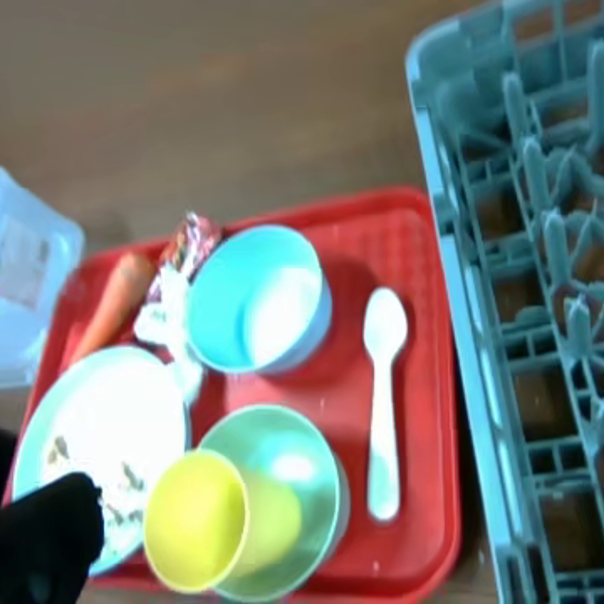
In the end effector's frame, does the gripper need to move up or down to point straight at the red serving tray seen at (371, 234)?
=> down
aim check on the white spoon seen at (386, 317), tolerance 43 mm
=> No.
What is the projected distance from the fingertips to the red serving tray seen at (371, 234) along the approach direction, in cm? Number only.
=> 35.6
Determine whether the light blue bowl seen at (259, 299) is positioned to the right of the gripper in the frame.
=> No.
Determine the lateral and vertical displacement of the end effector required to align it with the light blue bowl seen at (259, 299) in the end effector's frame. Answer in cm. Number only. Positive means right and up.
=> [-8.6, -12.0]
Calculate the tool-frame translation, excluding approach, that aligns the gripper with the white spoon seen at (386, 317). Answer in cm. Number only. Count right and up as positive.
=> [2.0, -10.6]
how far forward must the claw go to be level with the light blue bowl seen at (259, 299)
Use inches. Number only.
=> 13.7
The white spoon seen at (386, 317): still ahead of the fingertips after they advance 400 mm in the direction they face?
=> No.
